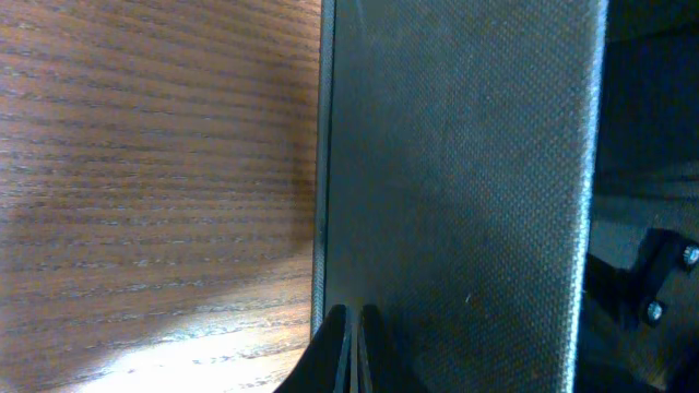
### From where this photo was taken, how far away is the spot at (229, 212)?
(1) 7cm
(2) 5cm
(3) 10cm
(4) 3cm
(3)

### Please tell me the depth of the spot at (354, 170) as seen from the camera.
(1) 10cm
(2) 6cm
(1)

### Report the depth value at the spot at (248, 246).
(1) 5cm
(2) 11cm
(2)

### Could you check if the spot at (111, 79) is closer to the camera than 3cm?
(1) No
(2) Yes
(1)

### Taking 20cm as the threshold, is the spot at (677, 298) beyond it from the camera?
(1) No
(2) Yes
(1)

